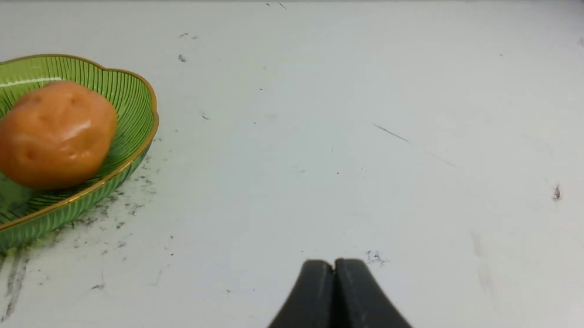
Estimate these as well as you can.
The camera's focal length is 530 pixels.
Prompt: The potato at pixel column 53, row 133 — depth? In inches, please.
Response: 14.0 inches or so.

Prompt: which one is more distant point column 569, row 266 or the green plate at pixel column 123, row 88
Response: The green plate at pixel column 123, row 88, by depth.

Prompt: How much distance lies between the green plate at pixel column 123, row 88 and the potato at pixel column 53, row 133, point to point? In inches, please.
Response: ~4.0 inches

Prompt: Measured from the camera, is point column 320, row 106 farther than point column 2, row 259? Return a boolean.
Response: true

Prompt: Where along the depth axis is point column 229, row 14, counting from the camera? In inches, please.
Response: I'd say 27.7 inches.

Prompt: How long would a straight line from point column 320, row 106 to point column 454, row 202 be? In inches, please.
Response: Looks like 6.7 inches.

